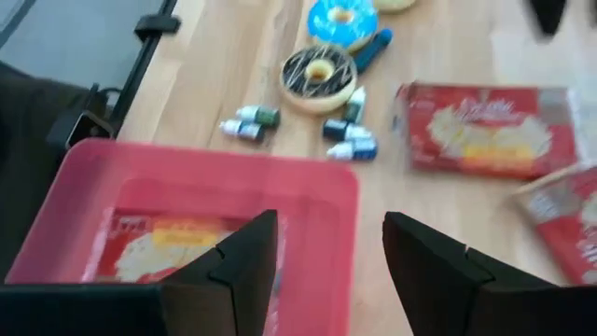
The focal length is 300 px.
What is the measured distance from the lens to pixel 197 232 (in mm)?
280

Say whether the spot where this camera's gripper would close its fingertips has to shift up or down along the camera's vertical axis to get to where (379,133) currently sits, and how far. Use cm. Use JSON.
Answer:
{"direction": "up", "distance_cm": 5.7}

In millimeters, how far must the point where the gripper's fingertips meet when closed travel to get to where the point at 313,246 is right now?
176

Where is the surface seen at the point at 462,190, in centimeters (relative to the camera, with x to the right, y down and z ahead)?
(15.5, 2.0, 28.7)

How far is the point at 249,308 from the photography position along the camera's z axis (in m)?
0.07

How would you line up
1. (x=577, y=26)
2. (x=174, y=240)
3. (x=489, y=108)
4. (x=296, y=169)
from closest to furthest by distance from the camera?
(x=296, y=169) < (x=174, y=240) < (x=489, y=108) < (x=577, y=26)

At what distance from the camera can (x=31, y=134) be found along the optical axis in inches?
22.33

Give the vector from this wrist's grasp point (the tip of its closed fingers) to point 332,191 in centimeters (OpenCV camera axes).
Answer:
(2.0, 0.3, 17.5)

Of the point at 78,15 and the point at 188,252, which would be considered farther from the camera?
the point at 78,15

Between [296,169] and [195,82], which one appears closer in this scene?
[296,169]

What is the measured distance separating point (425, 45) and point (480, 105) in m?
0.11

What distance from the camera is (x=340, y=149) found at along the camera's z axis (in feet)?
0.98

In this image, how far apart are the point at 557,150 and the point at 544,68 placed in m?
0.11

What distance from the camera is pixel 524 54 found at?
343 millimetres

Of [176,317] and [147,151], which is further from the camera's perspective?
[147,151]

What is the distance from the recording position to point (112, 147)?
27.0 cm

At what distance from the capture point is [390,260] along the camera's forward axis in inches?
3.84

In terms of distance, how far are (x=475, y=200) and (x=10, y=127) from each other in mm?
780

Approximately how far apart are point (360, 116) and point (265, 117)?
100mm

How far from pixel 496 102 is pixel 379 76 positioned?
0.406ft

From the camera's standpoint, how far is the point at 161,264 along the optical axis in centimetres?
27.1

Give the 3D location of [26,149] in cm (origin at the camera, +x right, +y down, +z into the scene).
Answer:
(-51.0, -3.7, 55.6)

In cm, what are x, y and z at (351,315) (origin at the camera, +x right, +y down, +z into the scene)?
(4.3, 12.4, 25.4)

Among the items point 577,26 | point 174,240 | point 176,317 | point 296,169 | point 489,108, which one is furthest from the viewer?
point 577,26

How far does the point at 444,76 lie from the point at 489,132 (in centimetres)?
8.8

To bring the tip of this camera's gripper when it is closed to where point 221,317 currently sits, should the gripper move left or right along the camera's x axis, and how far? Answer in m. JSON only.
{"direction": "left", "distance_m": 0.024}

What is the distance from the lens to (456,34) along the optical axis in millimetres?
362
